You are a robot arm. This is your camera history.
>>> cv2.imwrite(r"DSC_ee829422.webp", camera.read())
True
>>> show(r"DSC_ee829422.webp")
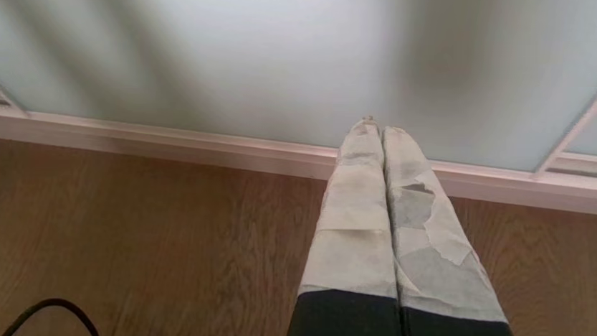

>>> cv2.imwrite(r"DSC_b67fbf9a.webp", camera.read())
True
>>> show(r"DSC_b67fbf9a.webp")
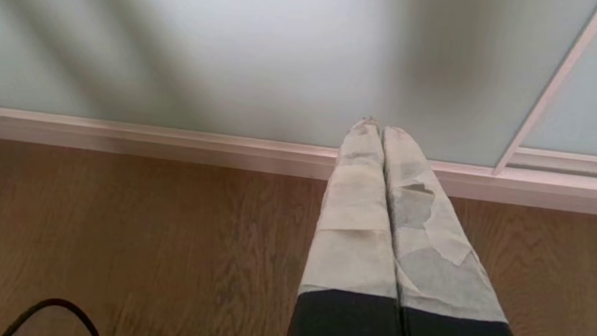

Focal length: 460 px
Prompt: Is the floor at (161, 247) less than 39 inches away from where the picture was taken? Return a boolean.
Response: true

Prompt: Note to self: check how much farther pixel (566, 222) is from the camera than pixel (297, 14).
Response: 10.7 inches

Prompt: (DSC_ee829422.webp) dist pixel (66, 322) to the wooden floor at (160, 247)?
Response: 6.5 inches

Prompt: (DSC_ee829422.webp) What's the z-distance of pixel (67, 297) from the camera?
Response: 28.4 inches

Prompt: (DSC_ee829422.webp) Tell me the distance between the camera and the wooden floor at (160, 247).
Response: 29.3 inches

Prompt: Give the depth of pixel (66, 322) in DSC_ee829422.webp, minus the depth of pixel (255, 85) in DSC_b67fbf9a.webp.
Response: 4.3 inches

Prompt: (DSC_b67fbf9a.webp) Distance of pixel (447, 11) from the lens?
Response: 16.9 inches

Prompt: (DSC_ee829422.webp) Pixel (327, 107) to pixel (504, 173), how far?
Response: 11.7 inches

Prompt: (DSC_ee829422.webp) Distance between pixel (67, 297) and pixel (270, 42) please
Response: 19.8 inches

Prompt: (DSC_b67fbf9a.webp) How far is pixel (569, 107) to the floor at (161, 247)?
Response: 24.1 inches

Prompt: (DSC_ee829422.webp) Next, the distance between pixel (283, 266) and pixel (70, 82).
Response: 16.0 inches

